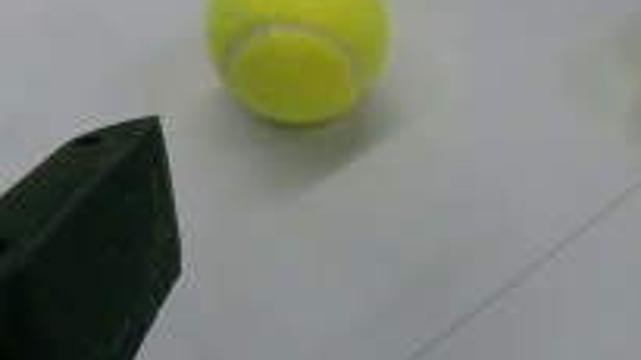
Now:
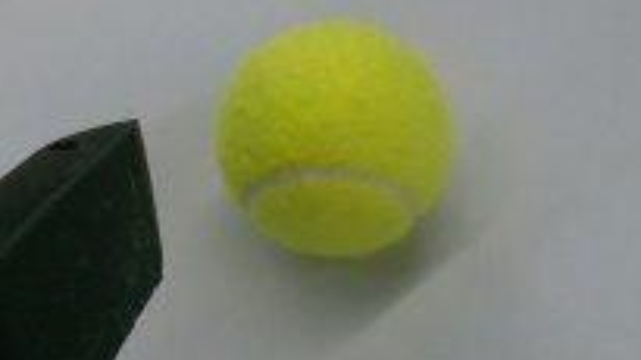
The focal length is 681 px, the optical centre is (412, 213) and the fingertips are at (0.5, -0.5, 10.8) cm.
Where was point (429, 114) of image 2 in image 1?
out of view
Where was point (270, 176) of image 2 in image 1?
[246, 32]
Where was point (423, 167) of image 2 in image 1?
[364, 33]
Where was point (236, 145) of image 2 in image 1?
[220, 14]
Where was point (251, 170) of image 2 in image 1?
[231, 29]
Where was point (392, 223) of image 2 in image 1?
[341, 77]
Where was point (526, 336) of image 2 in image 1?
[454, 188]
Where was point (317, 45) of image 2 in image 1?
out of view
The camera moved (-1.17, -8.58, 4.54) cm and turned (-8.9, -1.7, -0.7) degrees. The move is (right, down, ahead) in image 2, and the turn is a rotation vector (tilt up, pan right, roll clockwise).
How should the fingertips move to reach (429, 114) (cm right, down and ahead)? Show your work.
Match in image 1: out of view, so can't triangulate
Depth by eye ≈ 17.9 cm
Right of the camera = (x - centre x) × depth / focal length = (429 - 412) × 17.9 / 681 = 0.4 cm
Down from the camera = (y - centre y) × depth / focal length = (114 - 213) × 17.9 / 681 = -2.6 cm
From the fingertips = (right, down, depth) - fingertips = (0.4, -2.6, 17.9) - (0.5, -0.5, 10.8) = (-0.1, -2.1, 7.1) cm
If I closed now, would that point be between the fingertips? no
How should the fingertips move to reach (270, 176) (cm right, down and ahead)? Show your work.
Match in image 1: (246, 32)
Lens distortion: small
Corrected for the turn = (246, 32) rotated by (8.9, 1.7, 0.7) degrees = (262, -87)
Parallax in y = -87 - 176 = -263 px
Pixels from centre = -87 - 213 = -300 px
Depth = (focal length × move down - pixels from centre × move ahead) / parallax = (681 × (-8.58) - (-300) × 4.54) / (-263) = (-5842.98 - (-1362)) / (-263) = -4480.98 / (-263) = 17.0 cm
Right of the camera = (x - centre x) × depth / focal length = (270 - 412) × 17.0 / 681 = -3.5 cm
Down from the camera = (y - centre y) × depth / focal length = (176 - 213) × 17.0 / 681 = -0.9 cm
From the fingertips = (right, down, depth) - fingertips = (-3.5, -0.9, 17.0) - (0.5, -0.5, 10.8) = (-4.0, -0.4, 6.2) cm
If I closed now, would that point be between the fingertips? no
